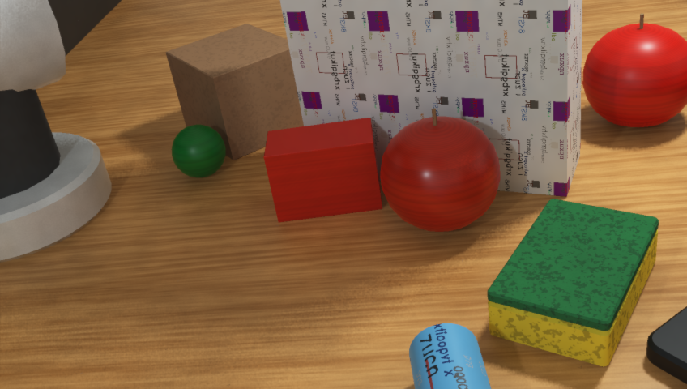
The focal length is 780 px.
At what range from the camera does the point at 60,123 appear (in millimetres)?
718

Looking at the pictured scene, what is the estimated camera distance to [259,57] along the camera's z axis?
588 millimetres

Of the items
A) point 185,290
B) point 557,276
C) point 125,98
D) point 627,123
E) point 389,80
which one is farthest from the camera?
point 125,98

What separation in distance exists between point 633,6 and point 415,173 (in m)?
0.433

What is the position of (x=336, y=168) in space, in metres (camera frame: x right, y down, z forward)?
(-0.004, -0.016, 0.497)

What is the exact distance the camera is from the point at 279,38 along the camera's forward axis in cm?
61.9

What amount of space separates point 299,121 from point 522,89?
0.214 metres

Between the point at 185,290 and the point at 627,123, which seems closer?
the point at 185,290

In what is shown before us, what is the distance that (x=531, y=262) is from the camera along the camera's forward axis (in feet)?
1.301

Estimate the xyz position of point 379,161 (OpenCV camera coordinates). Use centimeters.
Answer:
(2.5, -2.3, 53.7)

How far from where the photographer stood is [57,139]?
600 mm

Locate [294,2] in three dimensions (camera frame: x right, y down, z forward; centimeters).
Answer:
(-3.1, -12.3, 49.6)

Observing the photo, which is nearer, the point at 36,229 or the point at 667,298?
the point at 667,298

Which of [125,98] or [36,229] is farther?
[125,98]

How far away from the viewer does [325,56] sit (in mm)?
508

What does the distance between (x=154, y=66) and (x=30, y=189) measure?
0.306m

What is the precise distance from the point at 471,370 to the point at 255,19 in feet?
2.119

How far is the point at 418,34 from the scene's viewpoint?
47.4 centimetres

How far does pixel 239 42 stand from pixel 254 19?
289 mm

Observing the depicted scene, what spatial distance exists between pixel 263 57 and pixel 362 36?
0.121 meters

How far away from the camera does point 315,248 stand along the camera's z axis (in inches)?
19.15

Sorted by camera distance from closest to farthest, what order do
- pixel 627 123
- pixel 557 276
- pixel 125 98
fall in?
1. pixel 557 276
2. pixel 627 123
3. pixel 125 98

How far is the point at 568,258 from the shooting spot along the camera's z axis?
39.5 centimetres
